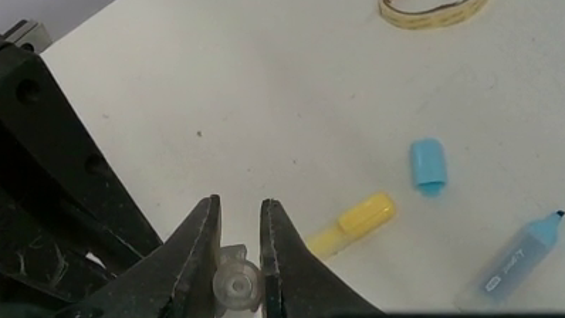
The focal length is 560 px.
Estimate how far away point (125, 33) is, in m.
0.65
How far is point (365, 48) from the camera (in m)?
0.54
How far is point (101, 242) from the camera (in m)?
0.19
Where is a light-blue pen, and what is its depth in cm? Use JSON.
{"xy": [525, 250], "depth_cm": 39.4}
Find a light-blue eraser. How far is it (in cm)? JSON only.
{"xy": [428, 154], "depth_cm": 44.7}
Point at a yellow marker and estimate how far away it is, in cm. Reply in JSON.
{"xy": [365, 217], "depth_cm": 43.9}
